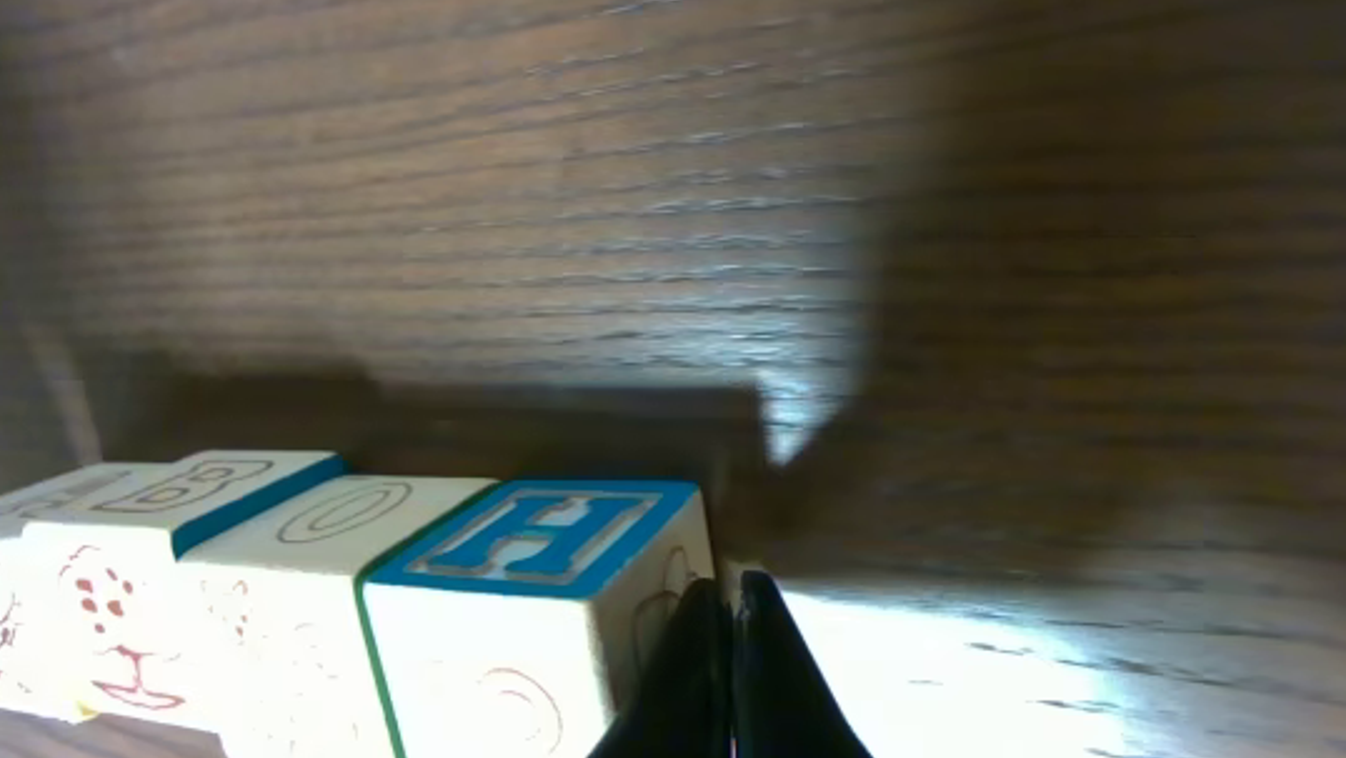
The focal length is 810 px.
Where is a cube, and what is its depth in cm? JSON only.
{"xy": [113, 604], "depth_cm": 10.4}
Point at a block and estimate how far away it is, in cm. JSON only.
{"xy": [526, 599], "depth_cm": 8.1}
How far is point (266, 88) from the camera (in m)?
0.115
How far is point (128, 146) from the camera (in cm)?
12.8
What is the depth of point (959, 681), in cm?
9.8
